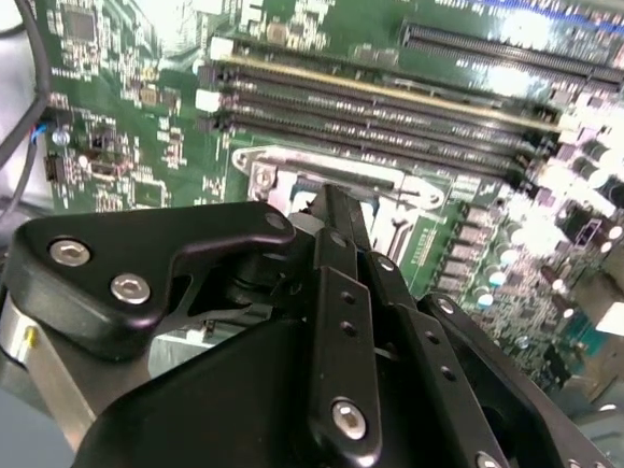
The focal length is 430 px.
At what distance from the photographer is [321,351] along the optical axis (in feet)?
0.24

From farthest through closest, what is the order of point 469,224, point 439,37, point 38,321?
point 469,224
point 439,37
point 38,321

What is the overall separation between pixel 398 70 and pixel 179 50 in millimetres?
93

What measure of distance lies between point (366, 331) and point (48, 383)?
0.06 meters

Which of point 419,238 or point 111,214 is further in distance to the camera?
point 419,238

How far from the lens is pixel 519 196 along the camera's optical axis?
206 mm

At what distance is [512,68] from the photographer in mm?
174

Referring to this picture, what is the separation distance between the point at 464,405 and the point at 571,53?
16.0cm

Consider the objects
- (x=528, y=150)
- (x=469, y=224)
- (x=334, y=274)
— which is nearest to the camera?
(x=334, y=274)

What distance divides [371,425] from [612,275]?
0.676ft

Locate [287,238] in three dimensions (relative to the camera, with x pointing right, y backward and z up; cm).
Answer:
(-0.6, -10.8, -0.1)

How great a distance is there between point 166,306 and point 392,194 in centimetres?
15.0

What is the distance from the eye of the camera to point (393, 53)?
0.18 metres

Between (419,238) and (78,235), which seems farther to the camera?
(419,238)

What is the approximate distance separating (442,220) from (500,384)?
12.6 centimetres

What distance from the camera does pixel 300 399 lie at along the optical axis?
65 mm

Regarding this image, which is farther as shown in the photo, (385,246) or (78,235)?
(385,246)

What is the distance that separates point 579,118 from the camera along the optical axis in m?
0.19

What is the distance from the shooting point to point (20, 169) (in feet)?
0.75

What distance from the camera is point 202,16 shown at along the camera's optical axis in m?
0.17

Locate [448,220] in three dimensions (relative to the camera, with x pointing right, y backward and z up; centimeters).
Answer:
(6.8, -21.4, 0.7)

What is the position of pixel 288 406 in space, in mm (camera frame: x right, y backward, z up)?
(-4, -68, -28)

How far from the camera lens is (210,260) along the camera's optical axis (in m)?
0.09
